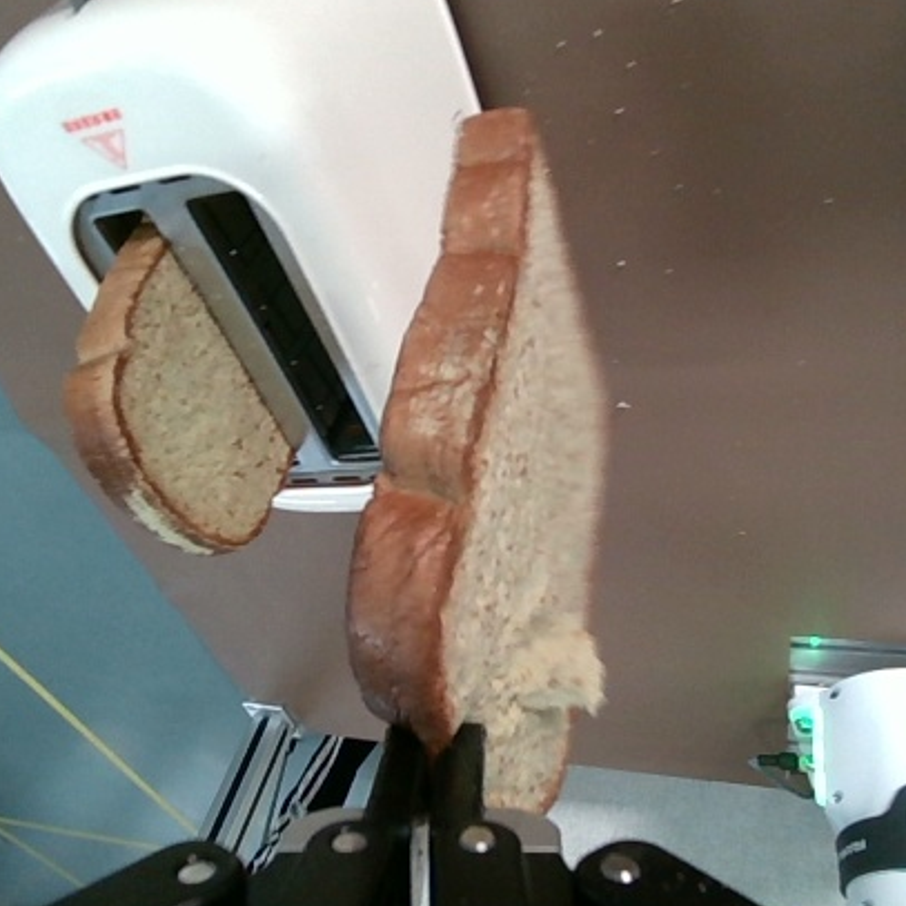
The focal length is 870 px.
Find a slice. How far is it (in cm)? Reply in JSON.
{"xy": [473, 555], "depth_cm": 14.3}
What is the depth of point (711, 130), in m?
0.395
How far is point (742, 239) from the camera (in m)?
0.430
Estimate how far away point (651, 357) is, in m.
0.495
